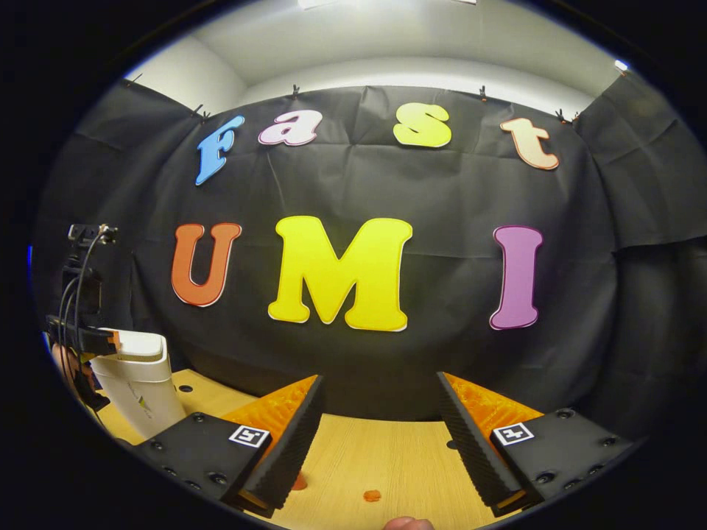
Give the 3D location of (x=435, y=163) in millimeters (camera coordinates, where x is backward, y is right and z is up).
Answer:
(-573, 221, 326)

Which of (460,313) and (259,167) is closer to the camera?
(460,313)

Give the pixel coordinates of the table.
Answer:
[380, 456]

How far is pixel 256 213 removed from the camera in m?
0.62

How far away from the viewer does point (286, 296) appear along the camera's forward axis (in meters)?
0.56

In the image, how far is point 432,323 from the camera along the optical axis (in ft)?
1.64

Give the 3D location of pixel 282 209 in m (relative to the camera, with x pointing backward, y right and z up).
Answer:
(-0.611, -0.198, 0.173)

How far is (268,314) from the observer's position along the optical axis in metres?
0.56

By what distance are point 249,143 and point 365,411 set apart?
41.25 inches

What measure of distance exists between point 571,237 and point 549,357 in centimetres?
40.7

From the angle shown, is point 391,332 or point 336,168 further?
point 336,168

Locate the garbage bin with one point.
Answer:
[141,383]

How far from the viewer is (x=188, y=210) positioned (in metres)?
0.67

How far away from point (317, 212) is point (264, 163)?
299mm

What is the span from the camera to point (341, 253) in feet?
1.83

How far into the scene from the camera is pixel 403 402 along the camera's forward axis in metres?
0.51

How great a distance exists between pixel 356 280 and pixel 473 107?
2.776 ft

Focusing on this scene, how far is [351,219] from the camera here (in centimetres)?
57.1
